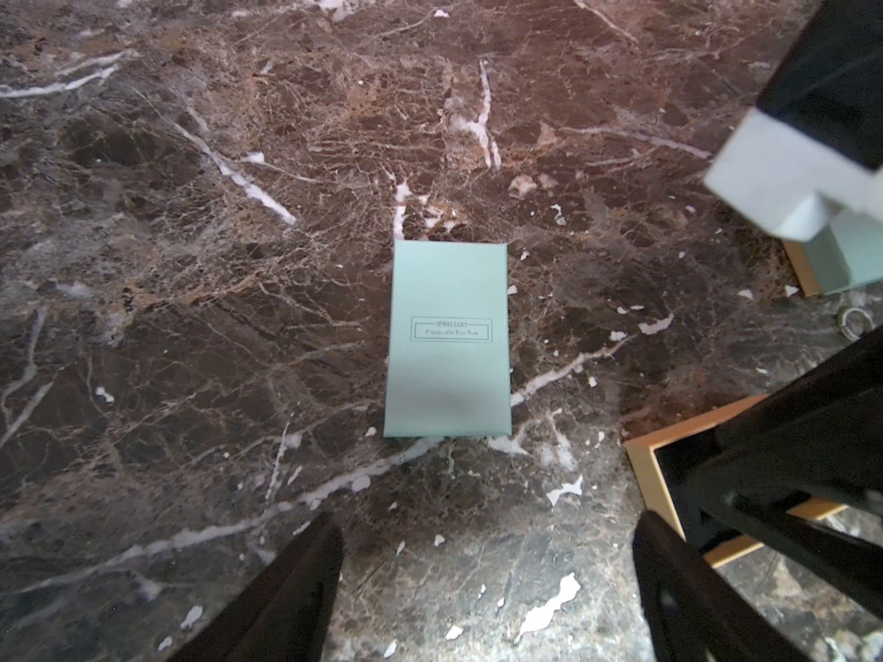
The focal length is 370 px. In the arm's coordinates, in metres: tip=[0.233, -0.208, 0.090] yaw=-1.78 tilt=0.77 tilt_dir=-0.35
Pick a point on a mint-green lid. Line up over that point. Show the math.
Mint-green lid: pixel (448, 338)
Going straight down, the gripper lands at: (461, 491)
Gap right in the picture ~ -0.009 m
Gap up in the picture ~ 0.060 m
Picture right, in the arm's axes = (cos(yaw), sin(yaw)) = (cos(-1.78), sin(-1.78)) = (-0.208, -0.978)
Picture up, in the arm's axes = (-sin(yaw), cos(yaw)) = (0.978, -0.208)
Move = gap right * picture right + gap up * picture up = -0.009 * (-0.208, -0.978) + 0.060 * (0.978, -0.208) = (0.061, -0.004) m
Target = tip + move = (0.233, -0.208) + (0.061, -0.004) = (0.294, -0.212) m
Length of the move = sqrt(0.061**2 + (-0.004)**2) = 0.061 m
Lined up before the move (within 0.02 m)? 0.061 >= 0.02, so no
